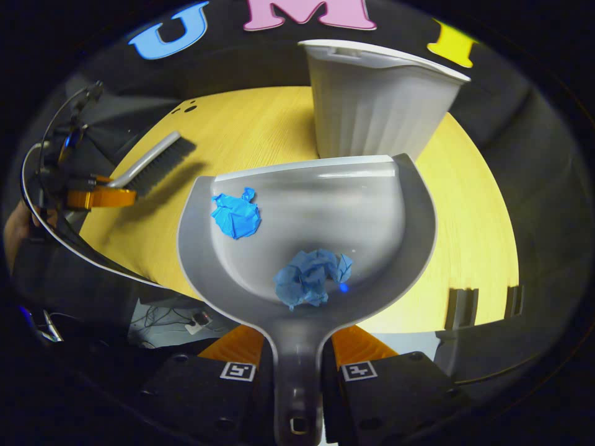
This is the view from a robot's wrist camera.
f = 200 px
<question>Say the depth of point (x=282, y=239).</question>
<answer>16.3 cm</answer>
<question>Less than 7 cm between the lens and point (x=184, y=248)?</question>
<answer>Nope</answer>
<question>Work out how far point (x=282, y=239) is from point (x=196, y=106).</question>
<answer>49.1 cm</answer>
